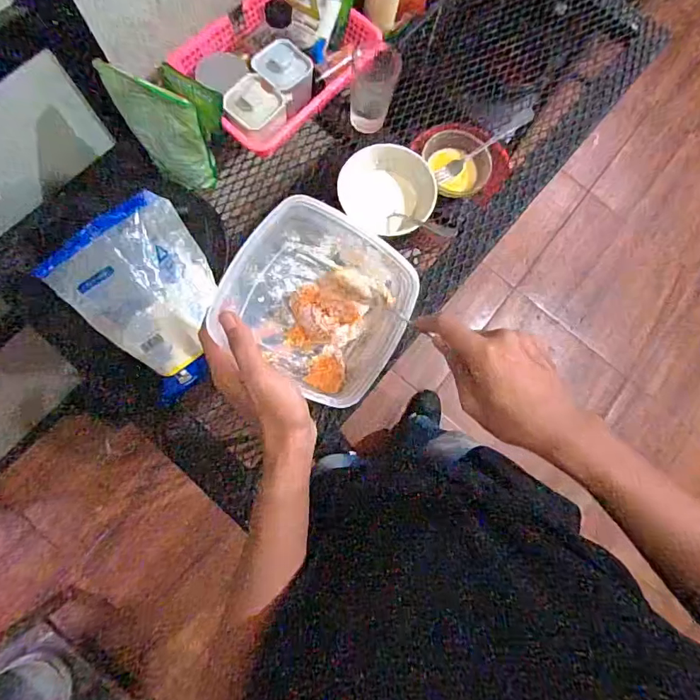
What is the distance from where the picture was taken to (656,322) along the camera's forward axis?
1.68 metres

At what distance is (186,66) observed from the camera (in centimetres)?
74.0

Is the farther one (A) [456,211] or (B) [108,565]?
(B) [108,565]

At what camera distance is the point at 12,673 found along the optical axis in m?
1.12

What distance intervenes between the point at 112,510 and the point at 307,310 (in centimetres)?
125.1

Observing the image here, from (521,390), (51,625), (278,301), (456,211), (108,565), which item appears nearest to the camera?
(521,390)

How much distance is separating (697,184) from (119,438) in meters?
2.19

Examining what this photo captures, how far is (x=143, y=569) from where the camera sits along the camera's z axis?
1354mm

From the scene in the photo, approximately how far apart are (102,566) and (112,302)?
104.3 centimetres

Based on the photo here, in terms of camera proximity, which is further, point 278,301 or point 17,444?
point 17,444

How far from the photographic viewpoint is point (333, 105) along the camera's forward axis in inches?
31.03

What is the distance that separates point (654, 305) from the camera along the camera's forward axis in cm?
168.3

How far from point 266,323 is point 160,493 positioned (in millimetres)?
1168

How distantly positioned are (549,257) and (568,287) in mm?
133

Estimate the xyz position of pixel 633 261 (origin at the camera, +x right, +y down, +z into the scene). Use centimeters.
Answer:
(105.6, -33.4, 168.0)

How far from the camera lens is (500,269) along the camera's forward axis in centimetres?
155.9

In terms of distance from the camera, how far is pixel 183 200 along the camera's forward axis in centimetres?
76.9

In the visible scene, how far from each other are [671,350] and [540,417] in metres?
1.67

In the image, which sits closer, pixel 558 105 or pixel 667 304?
pixel 558 105

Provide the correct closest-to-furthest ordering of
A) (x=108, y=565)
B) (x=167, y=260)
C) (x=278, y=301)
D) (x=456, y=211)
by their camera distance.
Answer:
(x=278, y=301) → (x=167, y=260) → (x=456, y=211) → (x=108, y=565)

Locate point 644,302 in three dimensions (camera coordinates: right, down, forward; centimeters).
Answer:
(108.9, -18.4, 168.4)

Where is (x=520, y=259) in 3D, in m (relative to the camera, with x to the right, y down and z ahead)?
(0.595, -0.322, 1.578)

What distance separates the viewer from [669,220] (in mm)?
1678
